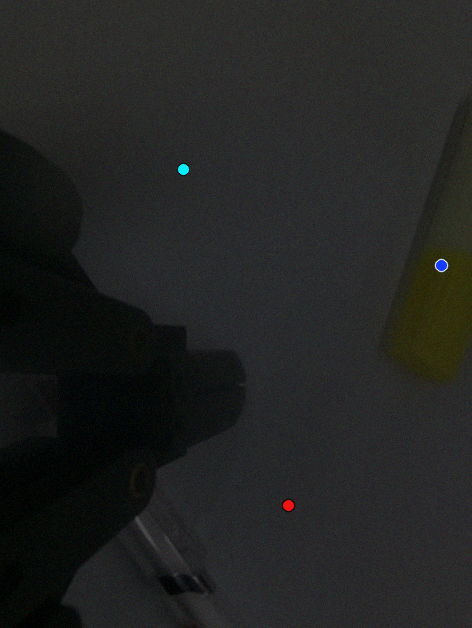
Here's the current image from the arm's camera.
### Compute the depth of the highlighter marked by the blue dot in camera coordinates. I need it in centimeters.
Around 14.2 cm.

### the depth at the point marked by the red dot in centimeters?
Around 11.9 cm.

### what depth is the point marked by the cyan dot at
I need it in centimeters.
Around 12.4 cm.

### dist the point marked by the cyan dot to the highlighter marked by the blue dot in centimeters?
Around 8.8 cm.

